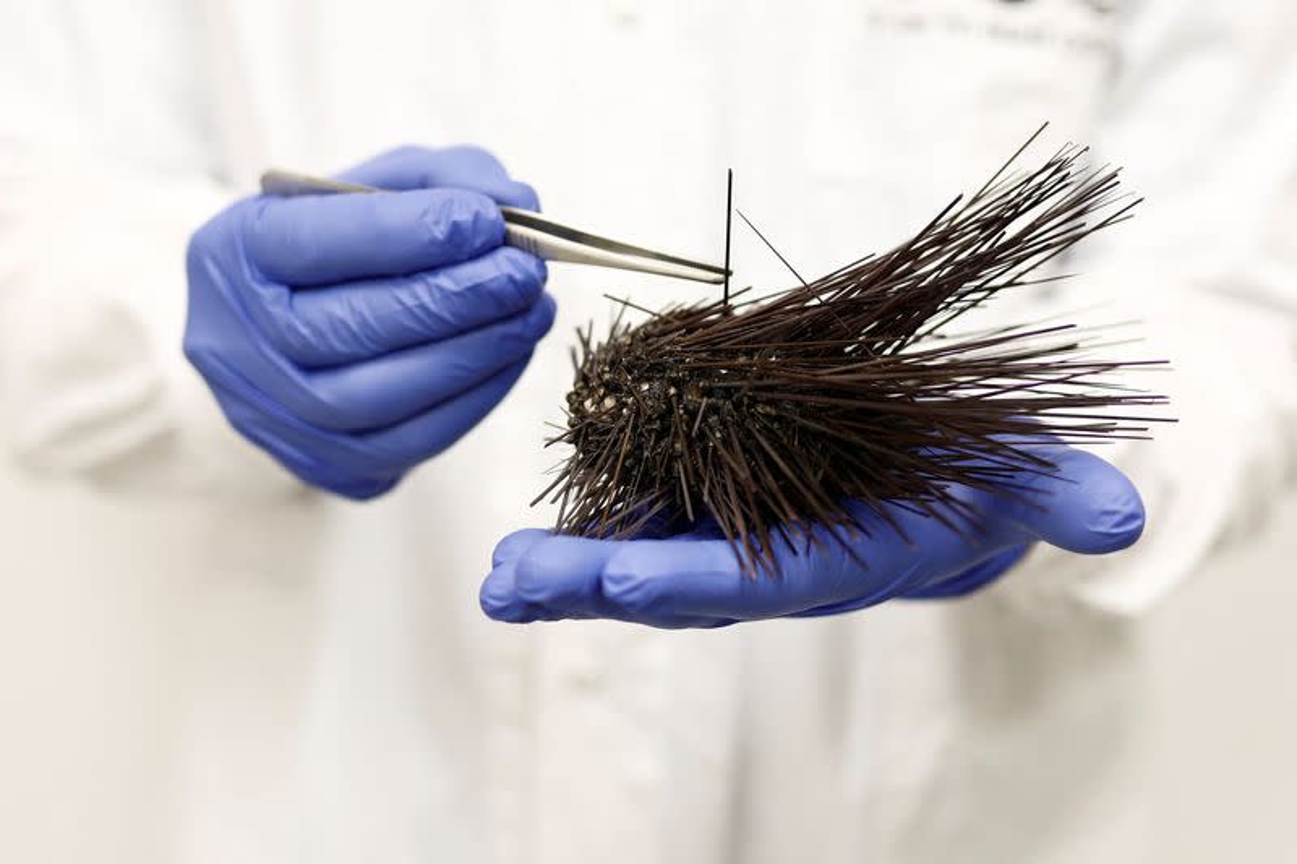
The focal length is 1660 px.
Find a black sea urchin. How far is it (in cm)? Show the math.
Position in the image: (848, 384)
Edges: (542, 496), (1130, 205)
Size in the image = sqrt((1130 - 542)^2 + (496 - 205)^2) = 656 px
Actual size: about 16.5 cm
Distance from the camera = focal length * actual size / size in the image = 1660 * 16.5 / 656 = 41.8 cm
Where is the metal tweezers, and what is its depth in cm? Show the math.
Position in the image: (530, 234)
Edges: (261, 175), (725, 276)
Size in the image = sqrt((725 - 261)^2 + (276 - 175)^2) = 475 px
Actual size: about 13.5 cm
Distance from the camera = focal length * actual size / size in the image = 1660 * 13.5 / 475 = 47.2 cm
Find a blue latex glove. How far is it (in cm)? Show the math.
Position in the image: (822, 569)
Edges: (482, 603), (1143, 516)
Size in the image = sqrt((1143 - 482)^2 + (603 - 516)^2) = 667 px
Actual size: about 16.4 cm
Distance from the camera = focal length * actual size / size in the image = 1660 * 16.4 / 667 = 40.8 cm
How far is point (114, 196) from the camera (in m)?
0.627
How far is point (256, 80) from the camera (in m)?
0.622
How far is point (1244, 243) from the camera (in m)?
0.613
